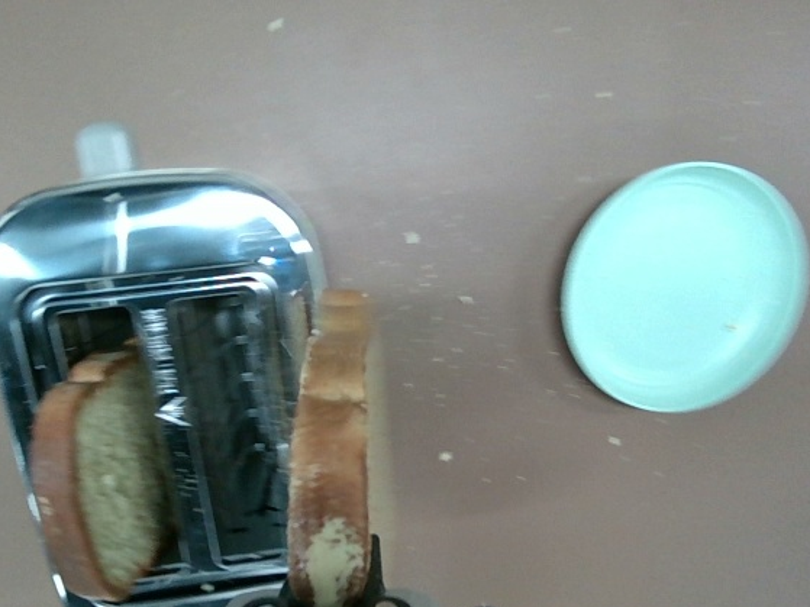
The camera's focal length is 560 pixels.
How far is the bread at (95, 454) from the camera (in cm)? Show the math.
True span ~ 10.9 cm
Edges: (77, 364), (126, 597)
Apparent span = sqrt((126 - 77)**2 + (597 - 364)**2) = 238 px
Distance = focal length * true span / apparent span = 560 * 10.9 / 238 = 25.6 cm
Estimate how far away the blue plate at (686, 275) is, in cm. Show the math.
True span ~ 20.1 cm
Edges: (685, 164), (685, 410)
Apparent span = 410 - 164 = 246 px
Distance = focal length * true span / apparent span = 560 * 20.1 / 246 = 45.8 cm
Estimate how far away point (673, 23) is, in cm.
42.1
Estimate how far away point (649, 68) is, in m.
0.427
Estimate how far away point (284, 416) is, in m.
0.271
